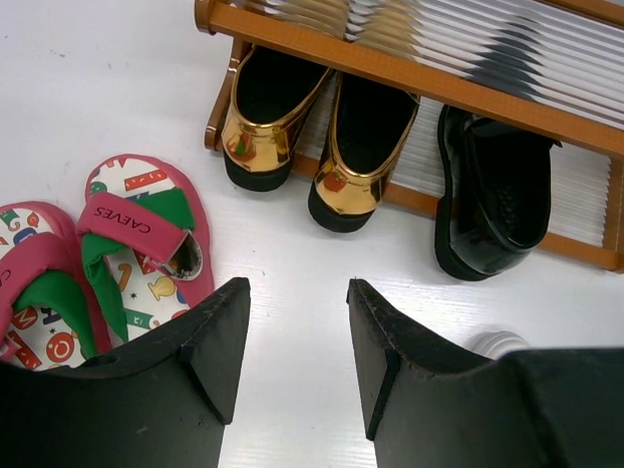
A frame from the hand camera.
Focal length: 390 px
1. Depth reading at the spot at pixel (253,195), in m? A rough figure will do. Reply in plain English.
It's 0.44 m away.
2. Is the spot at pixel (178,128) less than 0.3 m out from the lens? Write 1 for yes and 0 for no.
0
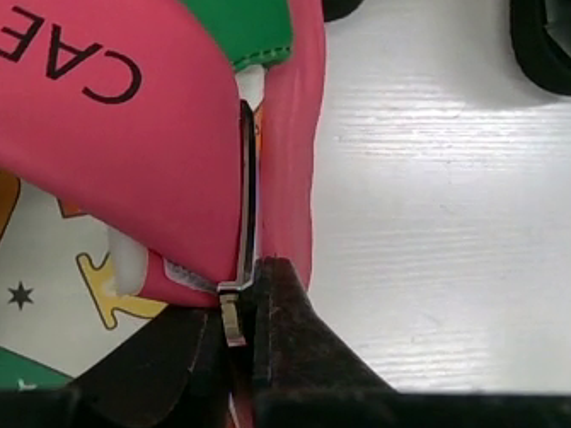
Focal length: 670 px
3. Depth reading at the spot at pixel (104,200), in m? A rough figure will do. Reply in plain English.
It's 0.11 m away.
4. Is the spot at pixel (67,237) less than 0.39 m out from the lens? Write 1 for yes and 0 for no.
1
